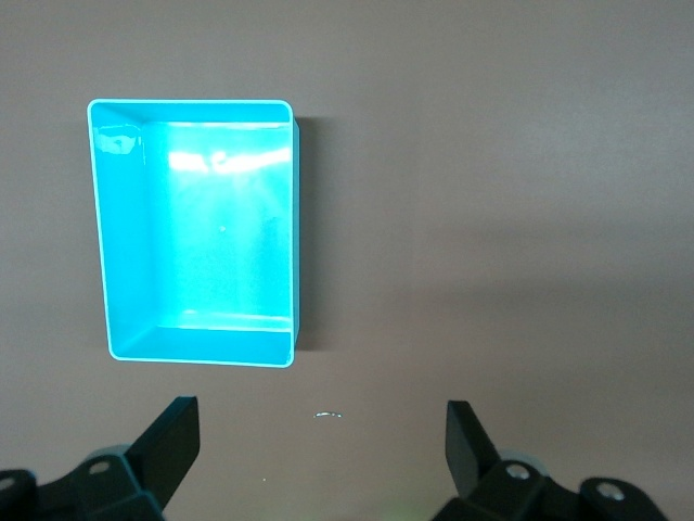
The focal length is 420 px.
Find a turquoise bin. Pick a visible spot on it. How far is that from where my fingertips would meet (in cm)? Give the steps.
Where the fingertips would meet: at (324, 424), depth ~ 16.4 cm
Turquoise bin: at (196, 178), depth ~ 58.9 cm
Ahead = object depth - fingertip depth = 58.9 - 16.4 = 42.5 cm
Right of the fingertips ~ -20.6 cm
Down from the fingertips ~ -18.4 cm
Distance = sqrt(ahead**2 + right**2 + down**2) = sqrt(42.5**2 + (-20.6)**2 + (-18.4)**2) = 50.7 cm
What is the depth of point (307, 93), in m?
0.560
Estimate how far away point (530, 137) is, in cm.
55.9
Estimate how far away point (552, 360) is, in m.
0.617
